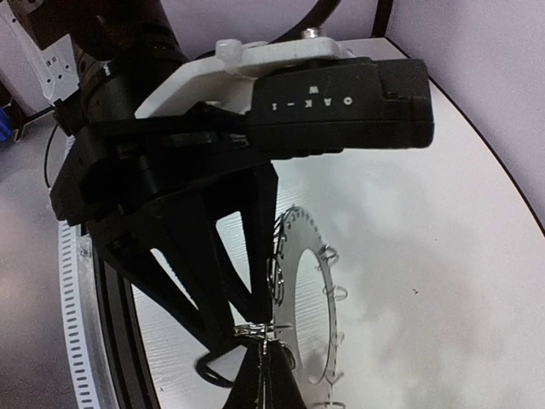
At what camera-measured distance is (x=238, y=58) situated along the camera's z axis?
0.238ft

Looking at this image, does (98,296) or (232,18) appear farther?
(232,18)

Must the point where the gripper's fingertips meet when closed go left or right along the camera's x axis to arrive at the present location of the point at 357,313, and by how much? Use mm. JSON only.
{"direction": "right", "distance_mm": 119}

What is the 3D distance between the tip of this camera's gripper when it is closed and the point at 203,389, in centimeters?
28.4

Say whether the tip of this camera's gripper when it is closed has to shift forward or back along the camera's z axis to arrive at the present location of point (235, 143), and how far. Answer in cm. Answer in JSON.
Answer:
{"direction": "forward", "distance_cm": 3.1}

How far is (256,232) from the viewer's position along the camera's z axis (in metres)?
0.134

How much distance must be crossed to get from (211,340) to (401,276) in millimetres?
331

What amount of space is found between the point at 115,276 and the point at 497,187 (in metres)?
0.678

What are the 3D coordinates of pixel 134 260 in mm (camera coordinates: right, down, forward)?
(-60, 26, 124)

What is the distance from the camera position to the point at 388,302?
35.0 cm

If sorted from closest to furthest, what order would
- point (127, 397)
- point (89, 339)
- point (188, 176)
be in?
point (188, 176) < point (127, 397) < point (89, 339)

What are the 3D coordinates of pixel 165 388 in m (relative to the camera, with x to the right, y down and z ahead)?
(-0.125, 0.231, 0.303)

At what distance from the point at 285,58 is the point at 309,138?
0.072 feet

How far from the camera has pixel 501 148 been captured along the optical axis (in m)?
0.477

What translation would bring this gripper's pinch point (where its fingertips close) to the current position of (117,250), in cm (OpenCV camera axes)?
(-6.5, -3.2, 2.2)

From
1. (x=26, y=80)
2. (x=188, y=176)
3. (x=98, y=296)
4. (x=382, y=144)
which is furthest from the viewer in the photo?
(x=26, y=80)

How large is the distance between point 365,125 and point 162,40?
10.8 centimetres

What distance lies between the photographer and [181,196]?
0.096 m

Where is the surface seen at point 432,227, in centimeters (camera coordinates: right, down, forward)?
(26.0, 3.5, 40.2)

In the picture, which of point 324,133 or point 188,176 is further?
point 188,176

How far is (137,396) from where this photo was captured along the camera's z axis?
0.295 m

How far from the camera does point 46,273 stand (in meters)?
0.374

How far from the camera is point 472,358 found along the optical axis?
0.980 feet

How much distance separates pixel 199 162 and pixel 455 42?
70.8 centimetres

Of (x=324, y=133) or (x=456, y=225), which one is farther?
(x=456, y=225)

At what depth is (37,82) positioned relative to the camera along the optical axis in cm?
51.4

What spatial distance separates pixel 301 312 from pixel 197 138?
11.77 inches
